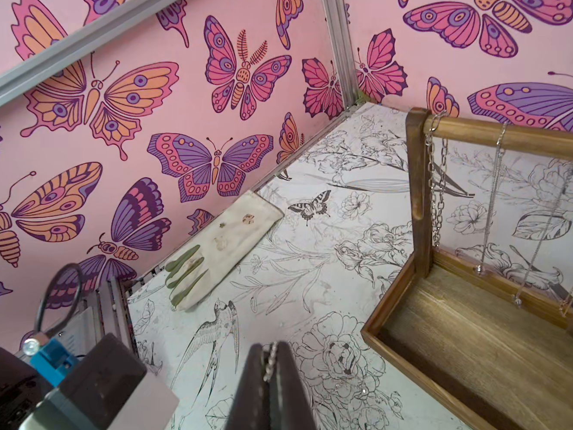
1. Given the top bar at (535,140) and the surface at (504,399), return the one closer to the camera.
top bar at (535,140)
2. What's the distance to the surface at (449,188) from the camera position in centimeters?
50.8
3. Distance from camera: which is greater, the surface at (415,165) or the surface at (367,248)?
surface at (367,248)
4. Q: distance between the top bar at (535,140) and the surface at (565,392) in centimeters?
25.8
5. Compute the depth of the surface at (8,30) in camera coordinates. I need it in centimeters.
37.6
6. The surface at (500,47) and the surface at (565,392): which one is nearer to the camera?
surface at (565,392)
